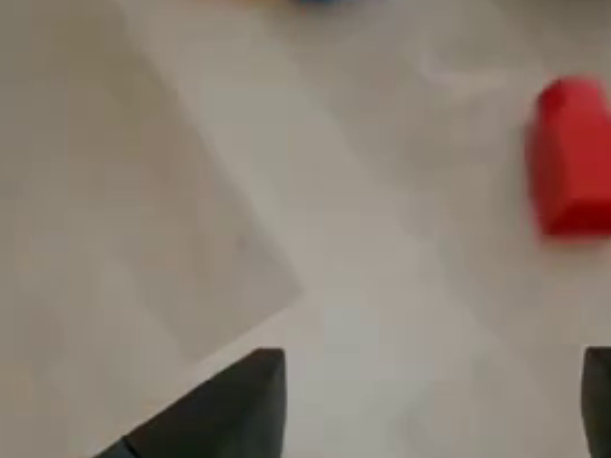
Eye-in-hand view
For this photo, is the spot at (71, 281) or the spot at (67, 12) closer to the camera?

spot at (71, 281)

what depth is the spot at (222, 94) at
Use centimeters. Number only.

29.5

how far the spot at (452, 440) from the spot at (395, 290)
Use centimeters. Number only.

5.6

